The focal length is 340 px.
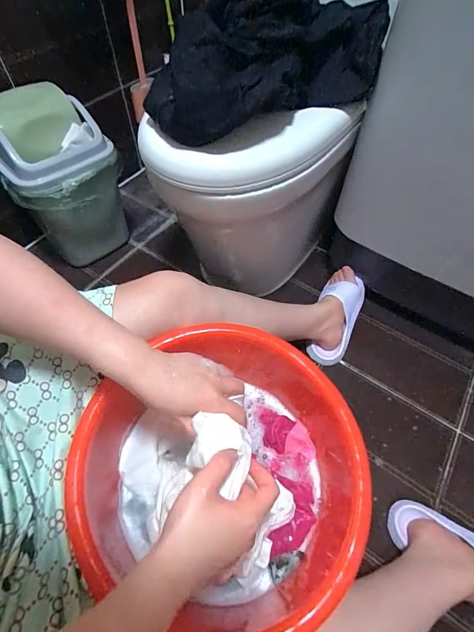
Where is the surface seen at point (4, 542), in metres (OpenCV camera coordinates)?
(-0.246, 0.236, 0.374)

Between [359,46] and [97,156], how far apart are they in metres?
0.57

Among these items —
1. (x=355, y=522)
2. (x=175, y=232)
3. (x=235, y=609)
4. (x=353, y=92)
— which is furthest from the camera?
(x=175, y=232)

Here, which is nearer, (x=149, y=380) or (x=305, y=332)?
(x=149, y=380)

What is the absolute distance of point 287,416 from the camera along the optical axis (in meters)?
0.57

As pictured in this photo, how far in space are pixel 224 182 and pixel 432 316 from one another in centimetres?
61.0

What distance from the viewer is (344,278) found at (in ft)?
2.83

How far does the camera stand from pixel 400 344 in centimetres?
86.6

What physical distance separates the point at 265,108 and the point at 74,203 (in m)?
0.50

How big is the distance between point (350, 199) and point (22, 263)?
26.36 inches

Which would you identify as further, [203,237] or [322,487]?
[203,237]

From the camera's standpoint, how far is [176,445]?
56.7cm

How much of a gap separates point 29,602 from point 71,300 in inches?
11.85

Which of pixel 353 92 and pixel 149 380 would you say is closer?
pixel 149 380

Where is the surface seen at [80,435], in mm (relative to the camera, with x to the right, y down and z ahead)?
(-193, 145, 431)

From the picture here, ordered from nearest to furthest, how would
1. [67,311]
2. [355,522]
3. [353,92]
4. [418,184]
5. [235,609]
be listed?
[67,311] → [355,522] → [235,609] → [353,92] → [418,184]

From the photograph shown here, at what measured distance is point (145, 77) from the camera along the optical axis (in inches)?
40.58

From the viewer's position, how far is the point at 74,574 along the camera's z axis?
360 mm

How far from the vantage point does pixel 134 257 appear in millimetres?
1013

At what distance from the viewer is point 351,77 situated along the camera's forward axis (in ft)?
1.81

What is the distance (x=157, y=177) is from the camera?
1.792 feet

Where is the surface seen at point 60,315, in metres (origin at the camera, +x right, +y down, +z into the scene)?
(-0.176, -0.002, 0.340)

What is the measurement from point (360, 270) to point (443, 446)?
0.41 meters
